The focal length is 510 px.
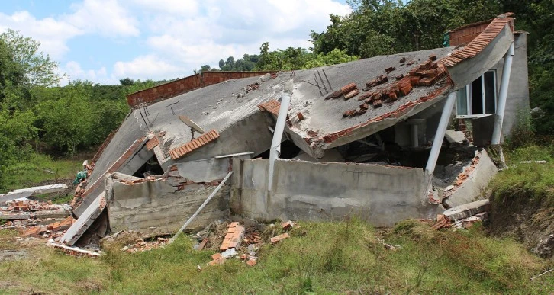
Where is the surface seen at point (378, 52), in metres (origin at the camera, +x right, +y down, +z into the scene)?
(4.38, -4.10, 21.86)

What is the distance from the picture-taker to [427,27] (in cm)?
2336

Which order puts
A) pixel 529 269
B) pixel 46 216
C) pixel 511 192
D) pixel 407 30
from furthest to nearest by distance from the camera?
pixel 407 30 → pixel 46 216 → pixel 511 192 → pixel 529 269

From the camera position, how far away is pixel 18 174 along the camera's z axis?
2264 cm

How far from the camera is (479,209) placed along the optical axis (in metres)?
8.20

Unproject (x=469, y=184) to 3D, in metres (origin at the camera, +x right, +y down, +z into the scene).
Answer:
(3.41, 0.65, 8.98)

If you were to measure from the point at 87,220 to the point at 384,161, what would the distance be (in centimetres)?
614

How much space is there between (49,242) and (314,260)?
241 inches

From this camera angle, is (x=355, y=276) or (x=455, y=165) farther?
(x=455, y=165)

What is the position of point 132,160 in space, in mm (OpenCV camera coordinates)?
(-3396, 305, 11938)

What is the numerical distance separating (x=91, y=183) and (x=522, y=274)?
11.2 m

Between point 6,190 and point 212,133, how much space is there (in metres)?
12.9

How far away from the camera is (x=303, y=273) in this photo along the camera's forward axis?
6461 millimetres

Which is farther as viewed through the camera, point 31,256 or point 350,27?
point 350,27

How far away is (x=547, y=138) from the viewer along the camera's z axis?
41.1 feet

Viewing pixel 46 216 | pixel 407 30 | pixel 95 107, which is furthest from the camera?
pixel 95 107

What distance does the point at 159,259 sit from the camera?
841cm

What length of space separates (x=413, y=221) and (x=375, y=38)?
15.9 metres

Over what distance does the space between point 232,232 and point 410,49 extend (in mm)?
17524

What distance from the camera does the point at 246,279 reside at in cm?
673

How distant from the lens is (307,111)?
10820mm

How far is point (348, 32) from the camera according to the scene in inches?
980

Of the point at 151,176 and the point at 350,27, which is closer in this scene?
the point at 151,176
